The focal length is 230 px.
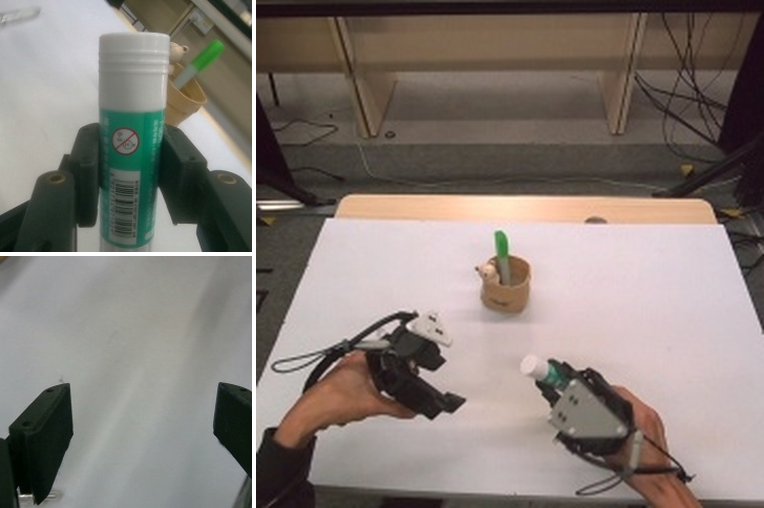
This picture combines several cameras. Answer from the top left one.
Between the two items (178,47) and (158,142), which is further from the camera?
(178,47)

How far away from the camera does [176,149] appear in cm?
7.7

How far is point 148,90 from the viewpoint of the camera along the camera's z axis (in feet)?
0.242

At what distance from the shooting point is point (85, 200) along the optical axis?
7.0cm

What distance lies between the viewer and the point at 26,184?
0.169 meters

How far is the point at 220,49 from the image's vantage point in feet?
0.903

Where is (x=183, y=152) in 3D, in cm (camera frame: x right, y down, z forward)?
(1.8, 0.9, 7.5)

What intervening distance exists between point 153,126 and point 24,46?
24.7 cm

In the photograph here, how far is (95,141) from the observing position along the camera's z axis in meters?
0.085

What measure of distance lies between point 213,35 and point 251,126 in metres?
0.616

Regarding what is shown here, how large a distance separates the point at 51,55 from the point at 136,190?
0.255 meters

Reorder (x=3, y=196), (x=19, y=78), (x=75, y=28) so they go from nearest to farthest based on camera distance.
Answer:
1. (x=3, y=196)
2. (x=19, y=78)
3. (x=75, y=28)

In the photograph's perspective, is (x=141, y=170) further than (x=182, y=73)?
No

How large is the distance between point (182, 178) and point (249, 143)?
5.429ft

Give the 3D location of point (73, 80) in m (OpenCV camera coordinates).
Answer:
(-0.066, -0.058, 0.284)

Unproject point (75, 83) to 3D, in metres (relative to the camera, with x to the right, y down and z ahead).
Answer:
(-0.064, -0.053, 0.282)

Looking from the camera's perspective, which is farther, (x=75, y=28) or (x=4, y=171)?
(x=75, y=28)

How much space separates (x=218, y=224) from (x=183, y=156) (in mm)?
22

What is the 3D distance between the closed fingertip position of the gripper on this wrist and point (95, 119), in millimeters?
156

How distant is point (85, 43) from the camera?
0.361 metres

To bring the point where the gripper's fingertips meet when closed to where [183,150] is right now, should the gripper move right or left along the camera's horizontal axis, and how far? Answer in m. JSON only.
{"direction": "right", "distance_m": 0.019}

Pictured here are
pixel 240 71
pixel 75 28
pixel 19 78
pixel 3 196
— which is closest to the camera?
pixel 3 196

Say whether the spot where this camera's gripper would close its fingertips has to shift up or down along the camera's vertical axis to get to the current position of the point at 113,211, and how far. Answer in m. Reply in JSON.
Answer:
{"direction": "down", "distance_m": 0.022}

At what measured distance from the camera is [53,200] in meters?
0.055

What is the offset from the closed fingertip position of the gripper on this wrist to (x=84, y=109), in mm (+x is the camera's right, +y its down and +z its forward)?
(-48, -28, 149)

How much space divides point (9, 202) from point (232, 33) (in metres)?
1.491

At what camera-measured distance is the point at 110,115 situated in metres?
0.077
